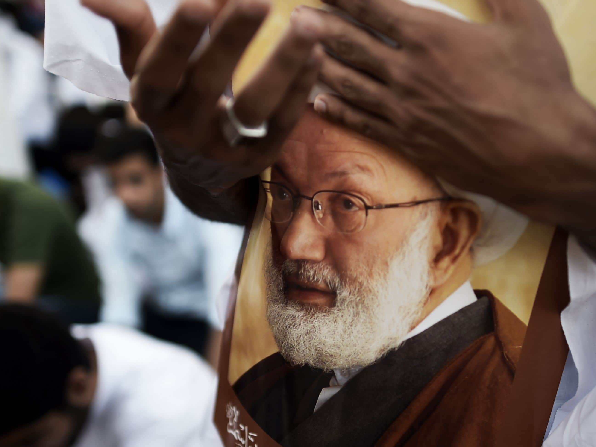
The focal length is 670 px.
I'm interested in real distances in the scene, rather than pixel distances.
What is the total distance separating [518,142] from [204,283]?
194 cm

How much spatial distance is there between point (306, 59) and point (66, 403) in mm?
1141

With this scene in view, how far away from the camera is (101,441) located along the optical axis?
147 centimetres

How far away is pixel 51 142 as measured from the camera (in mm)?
4031

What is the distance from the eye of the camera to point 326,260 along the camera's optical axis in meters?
0.55

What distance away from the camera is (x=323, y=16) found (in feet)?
1.63

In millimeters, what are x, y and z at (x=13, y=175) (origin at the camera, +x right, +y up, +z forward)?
(-1420, 233, 3359)

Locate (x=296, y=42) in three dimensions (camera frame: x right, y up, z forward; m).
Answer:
(0.00, 0.11, 0.42)

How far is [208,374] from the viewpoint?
1600mm

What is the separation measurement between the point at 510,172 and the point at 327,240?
157 mm

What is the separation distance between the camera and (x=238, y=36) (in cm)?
42

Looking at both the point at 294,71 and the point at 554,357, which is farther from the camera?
the point at 554,357

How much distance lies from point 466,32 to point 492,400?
0.28 m

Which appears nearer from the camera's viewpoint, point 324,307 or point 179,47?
point 179,47

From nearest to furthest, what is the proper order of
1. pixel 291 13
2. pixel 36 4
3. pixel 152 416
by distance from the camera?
pixel 291 13
pixel 152 416
pixel 36 4

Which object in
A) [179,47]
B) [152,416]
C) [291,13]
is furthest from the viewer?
[152,416]

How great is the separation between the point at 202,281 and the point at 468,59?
1.99 meters

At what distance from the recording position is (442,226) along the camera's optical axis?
53cm

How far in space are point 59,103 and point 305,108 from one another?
441 centimetres

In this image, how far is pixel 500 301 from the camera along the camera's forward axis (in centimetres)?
52

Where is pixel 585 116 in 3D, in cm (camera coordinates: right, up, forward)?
(19, 7, 45)

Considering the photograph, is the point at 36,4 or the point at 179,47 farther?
the point at 36,4

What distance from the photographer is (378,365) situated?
0.55 meters
